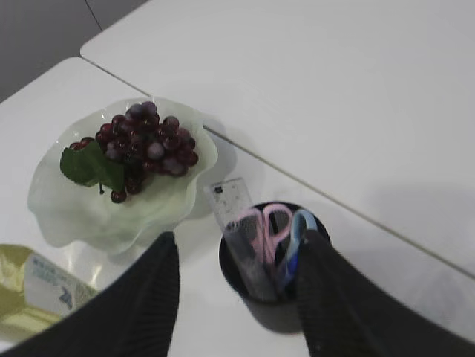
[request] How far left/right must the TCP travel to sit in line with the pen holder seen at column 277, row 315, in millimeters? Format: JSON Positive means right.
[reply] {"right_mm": 32}
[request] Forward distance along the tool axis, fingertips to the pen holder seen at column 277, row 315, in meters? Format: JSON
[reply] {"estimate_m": 0.098}
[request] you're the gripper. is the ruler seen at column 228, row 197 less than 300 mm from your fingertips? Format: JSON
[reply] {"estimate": true}
